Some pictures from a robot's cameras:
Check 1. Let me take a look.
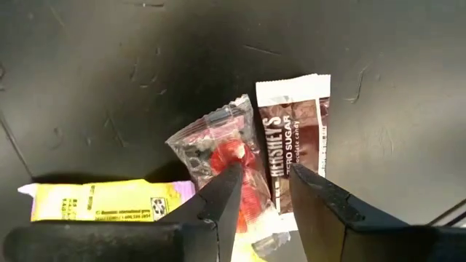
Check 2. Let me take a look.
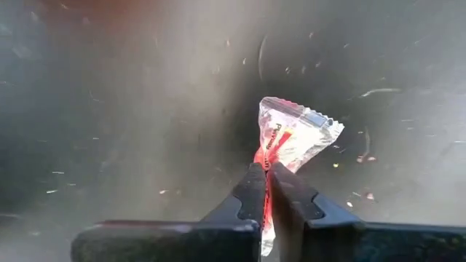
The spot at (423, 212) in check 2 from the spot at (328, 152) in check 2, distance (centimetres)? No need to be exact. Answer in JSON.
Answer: {"estimate_cm": 6}
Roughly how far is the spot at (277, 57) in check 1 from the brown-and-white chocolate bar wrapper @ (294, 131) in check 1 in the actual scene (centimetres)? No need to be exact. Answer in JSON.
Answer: {"estimate_cm": 4}
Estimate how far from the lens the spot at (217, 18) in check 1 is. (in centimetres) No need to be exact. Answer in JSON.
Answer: {"estimate_cm": 9}
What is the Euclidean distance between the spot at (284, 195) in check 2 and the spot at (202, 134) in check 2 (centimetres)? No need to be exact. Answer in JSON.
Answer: {"estimate_cm": 7}
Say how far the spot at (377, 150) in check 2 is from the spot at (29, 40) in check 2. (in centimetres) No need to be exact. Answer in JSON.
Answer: {"estimate_cm": 19}
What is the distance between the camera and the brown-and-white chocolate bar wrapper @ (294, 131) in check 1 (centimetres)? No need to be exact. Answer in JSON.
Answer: {"estimate_cm": 11}
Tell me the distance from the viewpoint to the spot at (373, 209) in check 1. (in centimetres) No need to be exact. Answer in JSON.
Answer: {"estimate_cm": 6}
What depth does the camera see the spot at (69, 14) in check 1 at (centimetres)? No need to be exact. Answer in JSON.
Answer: {"estimate_cm": 8}
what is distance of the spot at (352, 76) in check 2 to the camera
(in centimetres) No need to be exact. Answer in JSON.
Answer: {"estimate_cm": 12}
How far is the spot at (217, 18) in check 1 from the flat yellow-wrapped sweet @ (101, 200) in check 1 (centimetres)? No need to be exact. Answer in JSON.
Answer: {"estimate_cm": 10}
